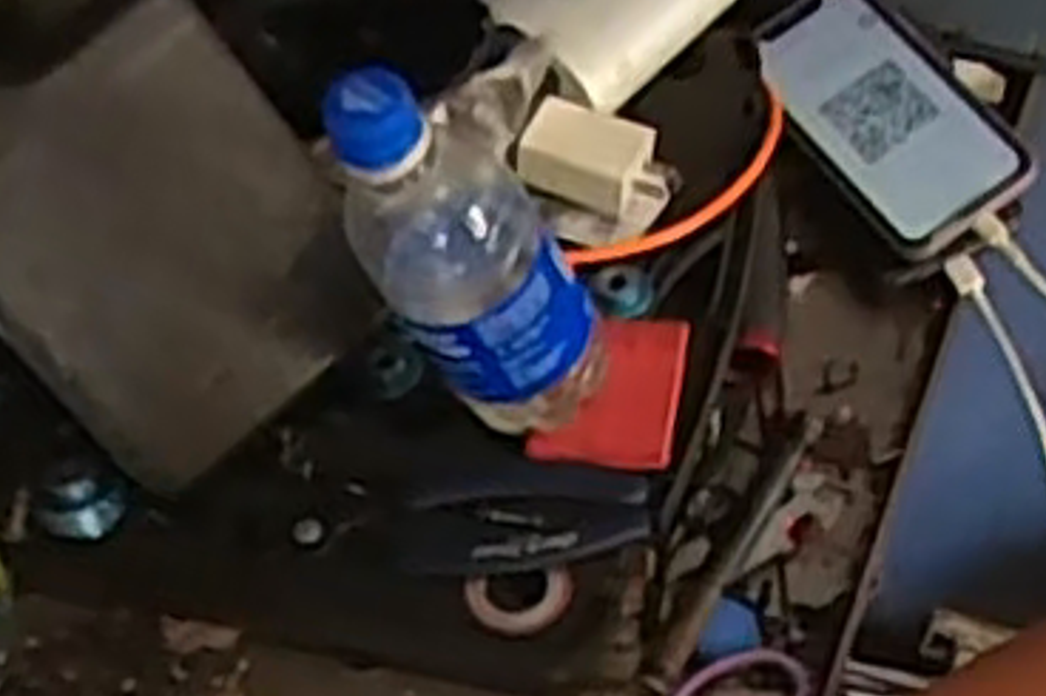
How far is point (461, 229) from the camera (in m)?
0.59
